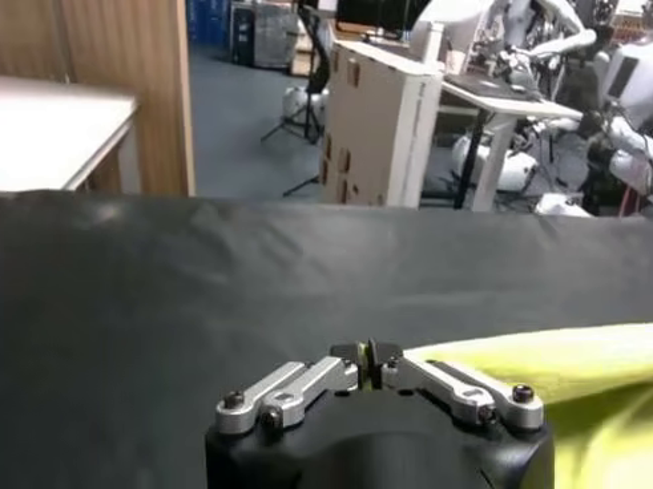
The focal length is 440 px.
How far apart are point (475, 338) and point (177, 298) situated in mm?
265

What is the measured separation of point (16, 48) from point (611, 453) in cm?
144.3

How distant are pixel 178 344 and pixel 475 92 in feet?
4.696

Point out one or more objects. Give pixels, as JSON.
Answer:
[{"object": "shirt", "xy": [640, 387]}]

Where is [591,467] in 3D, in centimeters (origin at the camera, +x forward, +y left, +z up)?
(26.7, -16.8, -14.1)

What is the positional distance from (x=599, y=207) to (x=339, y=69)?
149.6 centimetres

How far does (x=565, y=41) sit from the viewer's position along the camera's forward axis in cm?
239.2

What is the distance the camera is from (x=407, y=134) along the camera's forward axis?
1.193 metres

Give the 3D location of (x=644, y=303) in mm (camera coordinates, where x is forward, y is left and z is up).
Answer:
(459, -350, -65)

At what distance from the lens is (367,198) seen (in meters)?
1.431

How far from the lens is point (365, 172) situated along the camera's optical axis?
4.678ft

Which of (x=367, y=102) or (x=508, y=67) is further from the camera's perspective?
(x=508, y=67)

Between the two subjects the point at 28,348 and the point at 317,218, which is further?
the point at 317,218

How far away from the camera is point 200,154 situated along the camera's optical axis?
295.0 centimetres

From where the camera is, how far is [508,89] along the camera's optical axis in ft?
5.128

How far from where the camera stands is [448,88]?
1.583m

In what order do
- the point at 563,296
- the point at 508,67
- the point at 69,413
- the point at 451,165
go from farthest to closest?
the point at 451,165 > the point at 508,67 > the point at 563,296 > the point at 69,413

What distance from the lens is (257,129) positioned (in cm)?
360.1
